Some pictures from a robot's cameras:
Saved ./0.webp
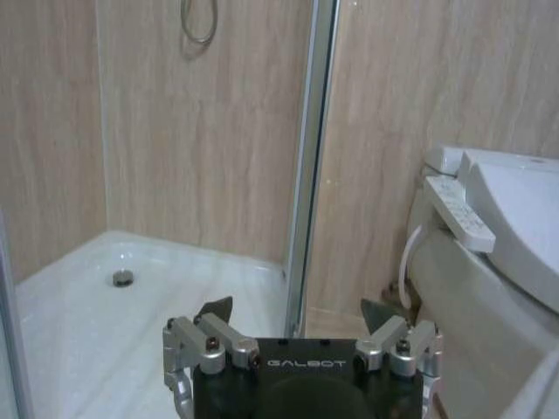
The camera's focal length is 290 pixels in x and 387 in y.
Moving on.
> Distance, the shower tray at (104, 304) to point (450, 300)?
1064 millimeters
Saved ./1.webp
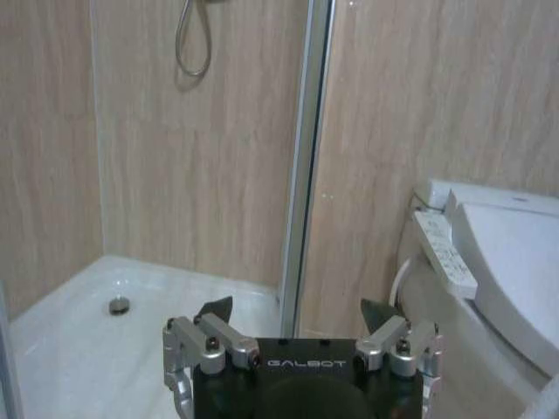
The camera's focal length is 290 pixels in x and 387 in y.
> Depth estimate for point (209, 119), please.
1101 millimeters
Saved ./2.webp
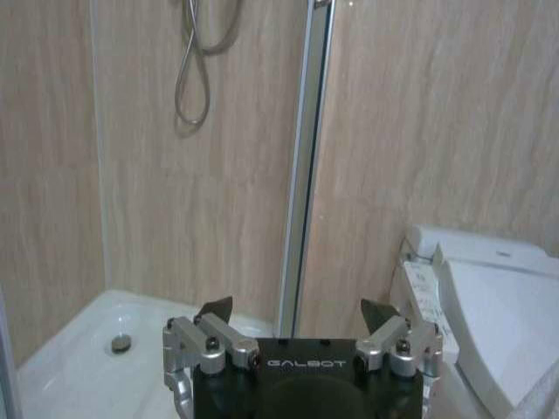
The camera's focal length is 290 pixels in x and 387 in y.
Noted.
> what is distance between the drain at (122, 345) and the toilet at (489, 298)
1246 millimeters
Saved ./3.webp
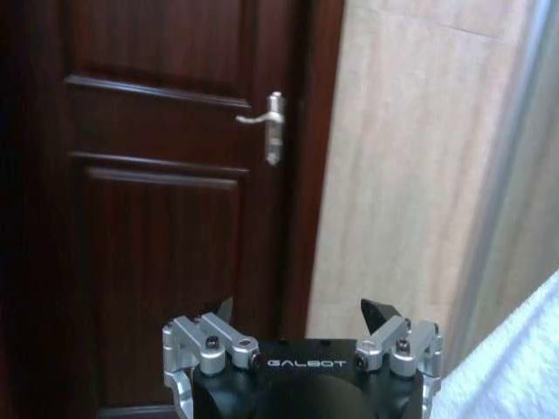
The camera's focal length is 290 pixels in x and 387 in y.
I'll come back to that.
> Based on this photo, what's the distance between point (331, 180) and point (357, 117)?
138 millimeters
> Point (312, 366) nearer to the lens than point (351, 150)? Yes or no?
yes
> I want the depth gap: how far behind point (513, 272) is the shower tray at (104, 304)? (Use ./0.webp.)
339 millimeters
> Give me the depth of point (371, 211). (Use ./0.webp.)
1129 millimeters
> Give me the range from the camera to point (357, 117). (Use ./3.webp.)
746 millimeters
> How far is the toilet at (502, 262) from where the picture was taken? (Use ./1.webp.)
663 millimeters
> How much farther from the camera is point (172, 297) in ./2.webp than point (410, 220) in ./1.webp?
308 millimeters
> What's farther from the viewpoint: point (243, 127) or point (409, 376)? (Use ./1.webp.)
point (243, 127)
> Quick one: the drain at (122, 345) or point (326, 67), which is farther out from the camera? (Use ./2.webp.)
the drain at (122, 345)
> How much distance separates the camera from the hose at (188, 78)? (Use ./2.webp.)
1078 millimeters
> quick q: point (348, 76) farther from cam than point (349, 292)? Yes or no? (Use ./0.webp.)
no
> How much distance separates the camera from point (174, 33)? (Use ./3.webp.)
651 millimeters
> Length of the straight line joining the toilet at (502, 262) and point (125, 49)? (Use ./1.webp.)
1291 millimeters
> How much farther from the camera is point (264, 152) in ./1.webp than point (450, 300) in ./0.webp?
332 millimeters
